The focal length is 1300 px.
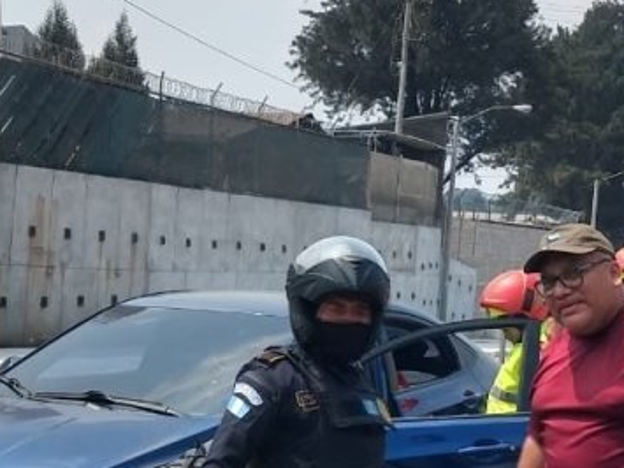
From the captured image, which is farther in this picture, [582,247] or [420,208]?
[420,208]

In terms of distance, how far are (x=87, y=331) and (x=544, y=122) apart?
54.6 meters

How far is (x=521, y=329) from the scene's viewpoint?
229 inches

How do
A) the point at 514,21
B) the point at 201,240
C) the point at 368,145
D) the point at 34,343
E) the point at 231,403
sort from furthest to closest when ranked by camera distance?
the point at 514,21
the point at 368,145
the point at 201,240
the point at 34,343
the point at 231,403

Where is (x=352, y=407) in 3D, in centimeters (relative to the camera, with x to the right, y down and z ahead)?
(11, 48, 360)

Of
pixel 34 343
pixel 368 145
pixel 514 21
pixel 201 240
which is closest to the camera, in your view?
pixel 34 343

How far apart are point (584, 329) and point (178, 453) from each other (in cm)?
194

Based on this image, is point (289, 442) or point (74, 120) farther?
point (74, 120)

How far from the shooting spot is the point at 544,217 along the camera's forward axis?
201 ft

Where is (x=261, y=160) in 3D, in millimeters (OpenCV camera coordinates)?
(-1249, -1762, 31728)

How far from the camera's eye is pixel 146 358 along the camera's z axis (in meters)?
5.90

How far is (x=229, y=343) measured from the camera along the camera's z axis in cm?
591

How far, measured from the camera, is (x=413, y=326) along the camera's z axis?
6.51m

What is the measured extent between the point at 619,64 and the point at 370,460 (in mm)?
70730

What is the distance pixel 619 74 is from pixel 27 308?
53.2m

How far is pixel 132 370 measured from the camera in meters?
5.83

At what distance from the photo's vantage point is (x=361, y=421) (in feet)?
11.8

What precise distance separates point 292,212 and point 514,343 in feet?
88.9

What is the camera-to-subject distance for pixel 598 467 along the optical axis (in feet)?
11.7

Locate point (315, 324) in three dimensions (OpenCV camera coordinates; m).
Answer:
(0.01, 0.25, 3.64)

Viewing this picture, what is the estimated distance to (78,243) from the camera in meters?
25.0

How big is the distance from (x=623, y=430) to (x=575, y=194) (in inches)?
2509

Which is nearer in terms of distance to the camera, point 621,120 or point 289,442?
point 289,442
